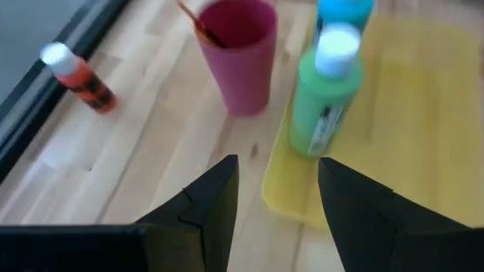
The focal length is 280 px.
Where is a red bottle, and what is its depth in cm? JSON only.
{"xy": [77, 77], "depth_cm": 30.4}
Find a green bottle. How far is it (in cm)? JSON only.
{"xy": [325, 98], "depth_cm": 20.7}
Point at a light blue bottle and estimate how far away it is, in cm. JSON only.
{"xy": [345, 3], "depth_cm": 23.8}
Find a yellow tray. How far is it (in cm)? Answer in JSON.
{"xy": [407, 133], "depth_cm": 32.8}
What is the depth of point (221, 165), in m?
0.096
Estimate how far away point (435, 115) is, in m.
0.337
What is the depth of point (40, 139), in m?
0.350
